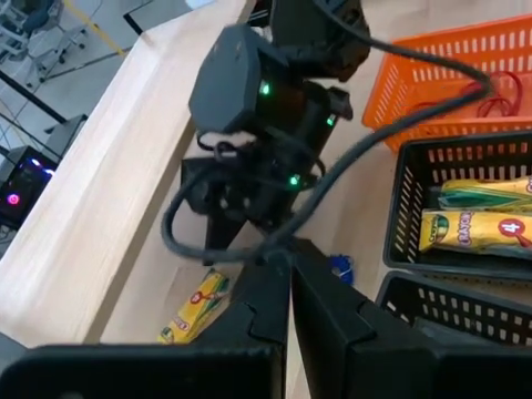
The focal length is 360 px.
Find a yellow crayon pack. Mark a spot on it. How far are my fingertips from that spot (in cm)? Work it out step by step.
Where the fingertips would meet: at (286, 265), depth: about 11.0 cm
Yellow crayon pack: at (528, 236), depth: about 23.9 cm
Forward = object depth - fingertip depth = 23.9 - 11.0 = 12.9 cm
Right of the fingertips: about 17.5 cm
Down from the fingertips: about 0.4 cm
Distance = sqrt(forward^2 + right^2 + down^2) = sqrt(12.9^2 + 17.5^2 + 0.4^2) = 21.7 cm
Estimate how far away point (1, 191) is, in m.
2.110
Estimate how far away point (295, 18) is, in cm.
28.0
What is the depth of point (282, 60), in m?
0.272
